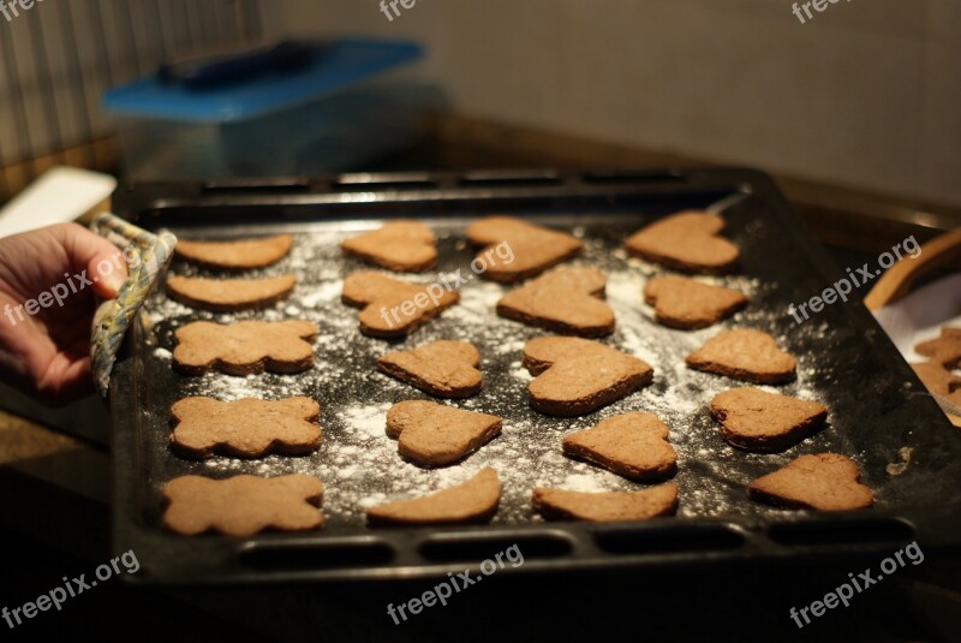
| estimated depth of pixel (867, 428) | 36.0 in |
| range the plastic lid at (264, 88) to the baked cookie at (243, 505) | 23.0 in |
| the patterned oven mitt camera depth | 37.0 in |
